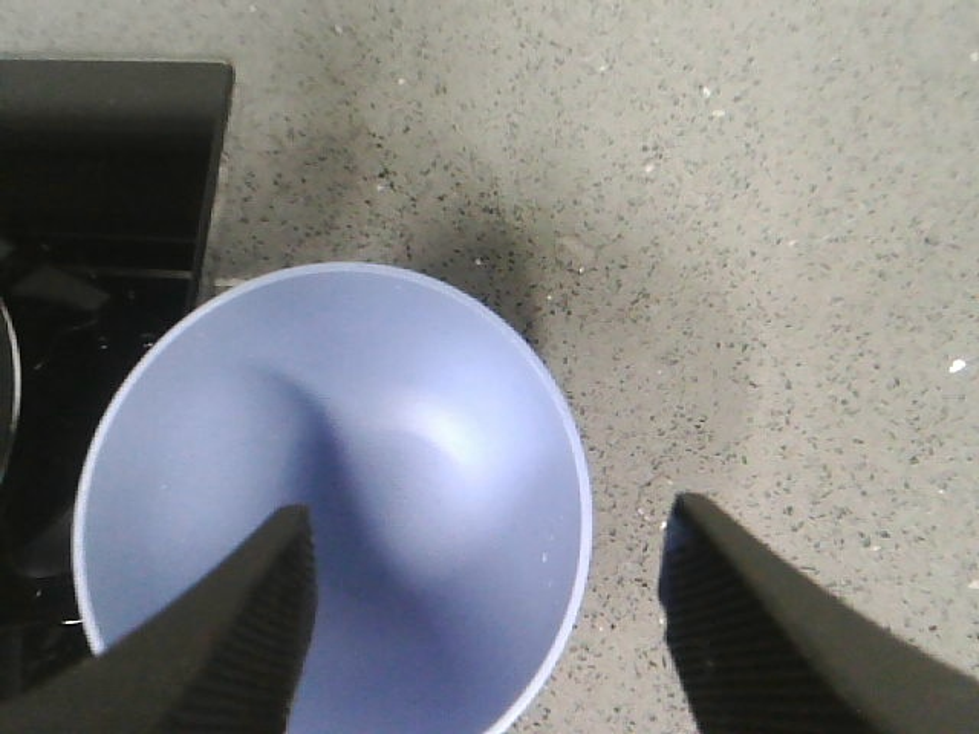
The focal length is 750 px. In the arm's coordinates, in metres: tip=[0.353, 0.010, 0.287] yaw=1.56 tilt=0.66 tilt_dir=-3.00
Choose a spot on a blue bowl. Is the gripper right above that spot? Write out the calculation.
Blue bowl: at (358, 393)
Where the gripper would land: (549, 565)
Error right in the image ≈ -0.064 m
Error up in the image ≈ 0.060 m
Image right, in the arm's axes = (cos(yaw), sin(yaw)) = (cos(1.56), sin(1.56)) = (0.011, 1.000)
Image up, in the arm's axes = (-sin(yaw), cos(yaw)) = (-1.000, 0.011)
Move = error right × image right + error up × image up = -0.064 × (0.011, 1.000) + 0.060 × (-1.000, 0.011) = (-0.061, -0.063) m
New position = tip + move = (0.353, 0.010) + (-0.061, -0.063) = (0.292, -0.053) m
Length of the move = √((-0.061)² + (-0.063)²) = 0.088 m
Lined up (within 0.02 m)? 0.088 ≥ 0.02, so no
